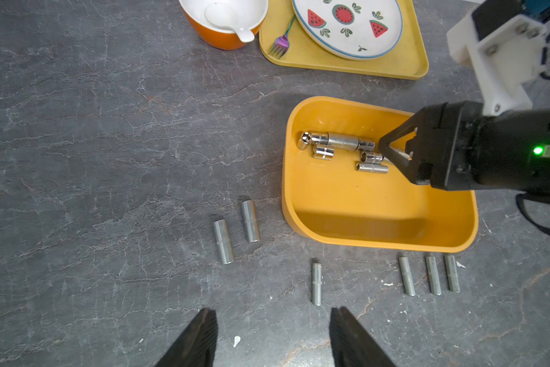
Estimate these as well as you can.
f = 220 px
The gap from the gripper tips to the deep yellow-orange plastic storage box at x=345, y=206 is around 234mm.
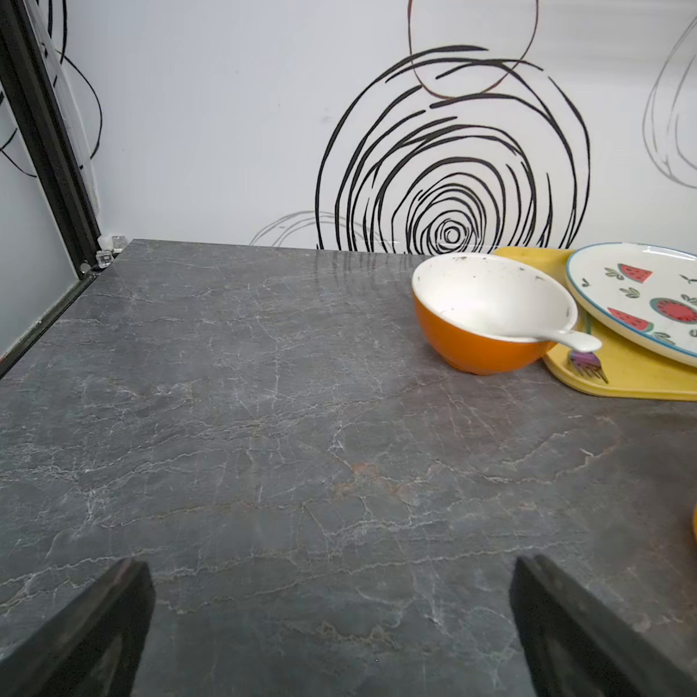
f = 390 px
The gap from the gripper tips to the tray at x=645, y=376 is around 329mm.
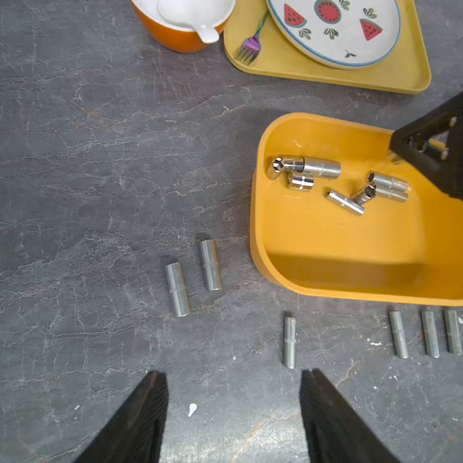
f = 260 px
The gap from the gripper tips to the fork at x=249, y=50 is around 359mm.
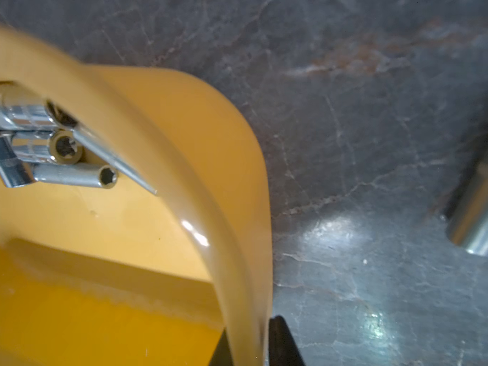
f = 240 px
The gap from the gripper tips to the thin socket at x=88, y=175 is around 104mm.
